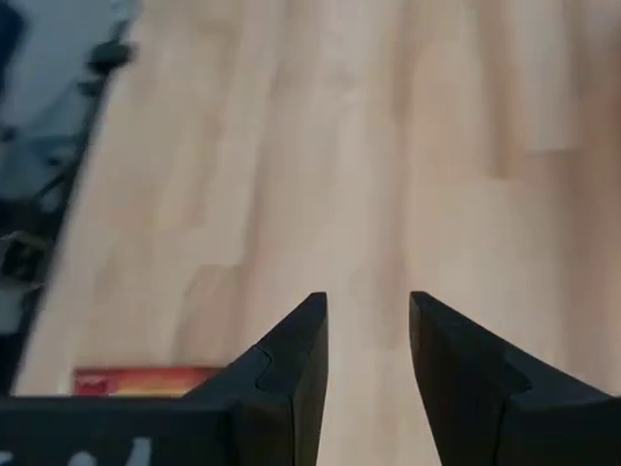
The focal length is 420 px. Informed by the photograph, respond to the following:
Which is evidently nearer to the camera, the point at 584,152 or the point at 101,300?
the point at 584,152

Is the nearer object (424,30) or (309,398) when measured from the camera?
(309,398)

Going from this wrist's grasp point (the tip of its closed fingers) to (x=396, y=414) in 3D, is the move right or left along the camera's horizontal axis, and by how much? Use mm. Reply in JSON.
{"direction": "right", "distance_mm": 44}

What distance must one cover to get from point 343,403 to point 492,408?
26.0cm

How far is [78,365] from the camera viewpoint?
1.198 feet

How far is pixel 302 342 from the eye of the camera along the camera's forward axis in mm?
76

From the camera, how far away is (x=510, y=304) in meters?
0.296

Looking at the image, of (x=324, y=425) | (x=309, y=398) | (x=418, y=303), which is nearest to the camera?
(x=309, y=398)

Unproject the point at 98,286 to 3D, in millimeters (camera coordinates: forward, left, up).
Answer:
(389, 190, -49)

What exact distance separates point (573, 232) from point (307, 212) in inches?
8.21

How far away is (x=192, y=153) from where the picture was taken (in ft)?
1.371

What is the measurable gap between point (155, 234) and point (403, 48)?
0.956 feet

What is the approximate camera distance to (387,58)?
0.399m

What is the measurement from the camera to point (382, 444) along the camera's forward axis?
0.286m

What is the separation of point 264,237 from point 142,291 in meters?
0.118

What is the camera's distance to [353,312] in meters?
0.323

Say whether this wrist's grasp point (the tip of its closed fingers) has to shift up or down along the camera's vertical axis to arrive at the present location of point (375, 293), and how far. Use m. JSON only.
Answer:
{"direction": "down", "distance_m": 0.027}

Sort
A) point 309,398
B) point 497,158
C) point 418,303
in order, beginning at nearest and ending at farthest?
point 309,398
point 418,303
point 497,158

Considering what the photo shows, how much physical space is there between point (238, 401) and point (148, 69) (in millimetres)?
512

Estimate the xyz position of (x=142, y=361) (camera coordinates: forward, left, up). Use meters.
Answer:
(0.351, 0.137, -0.106)

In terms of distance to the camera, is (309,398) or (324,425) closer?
(309,398)

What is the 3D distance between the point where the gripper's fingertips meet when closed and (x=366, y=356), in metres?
0.215

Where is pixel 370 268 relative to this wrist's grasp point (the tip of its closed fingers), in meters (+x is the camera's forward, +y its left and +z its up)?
(0.224, -0.032, -0.009)

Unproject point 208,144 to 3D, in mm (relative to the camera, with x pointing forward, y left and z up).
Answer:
(417, 98, 86)

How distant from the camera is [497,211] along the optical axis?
1.054 feet

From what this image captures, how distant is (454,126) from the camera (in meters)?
0.356

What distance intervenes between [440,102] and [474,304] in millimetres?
181
